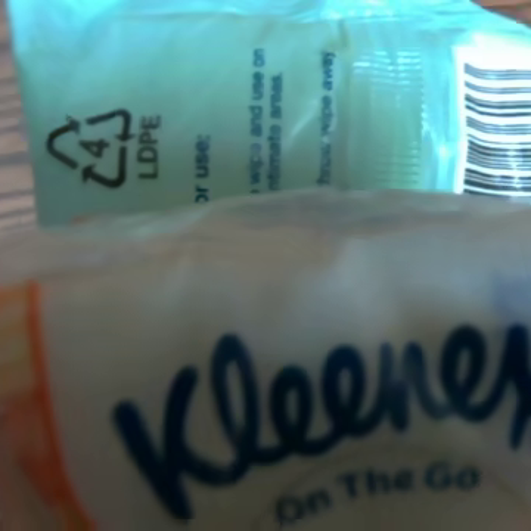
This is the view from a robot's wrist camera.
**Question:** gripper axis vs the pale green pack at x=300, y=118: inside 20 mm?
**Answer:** No.

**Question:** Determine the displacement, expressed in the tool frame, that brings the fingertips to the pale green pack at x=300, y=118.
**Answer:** Left by 8 mm; up by 49 mm; forward by 79 mm.

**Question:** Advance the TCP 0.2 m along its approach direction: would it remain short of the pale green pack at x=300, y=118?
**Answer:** No.

